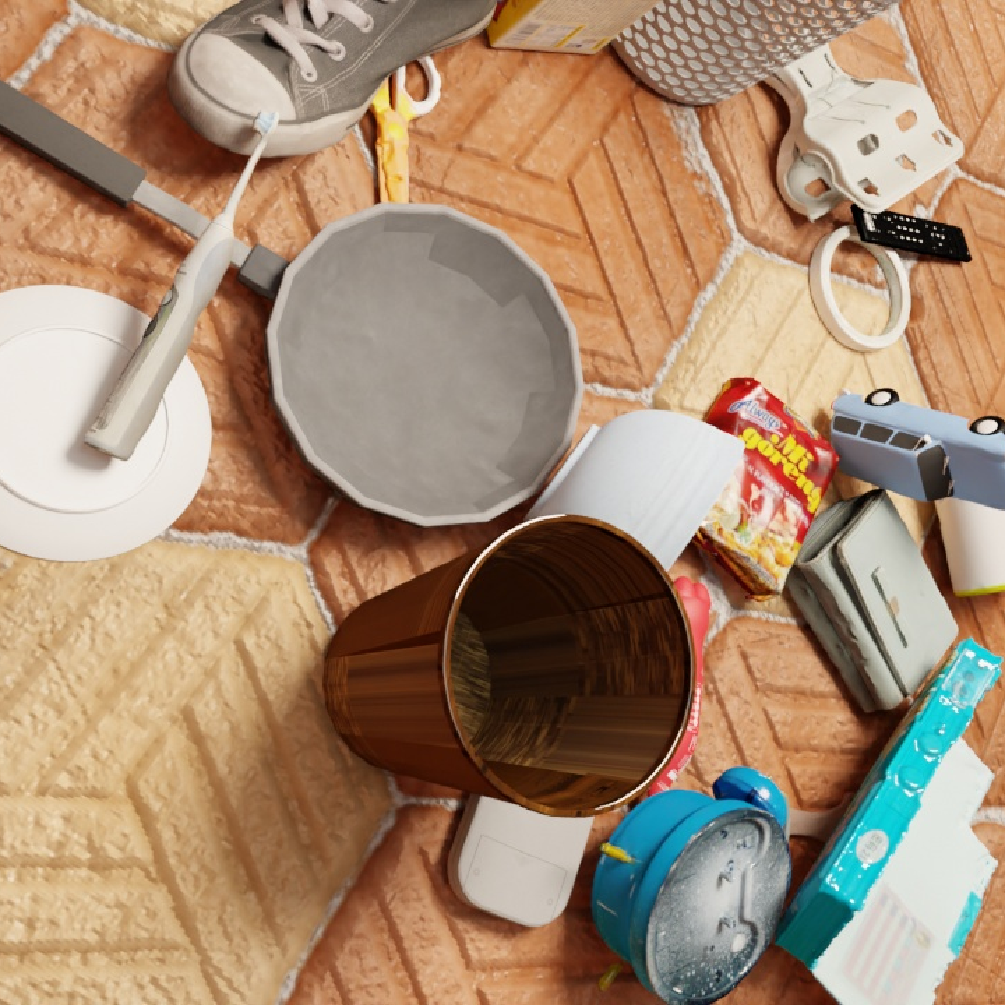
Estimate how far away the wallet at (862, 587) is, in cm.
87.7
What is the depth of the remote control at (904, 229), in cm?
97.3
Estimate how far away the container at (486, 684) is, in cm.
62.7
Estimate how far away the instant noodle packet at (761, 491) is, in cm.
83.5
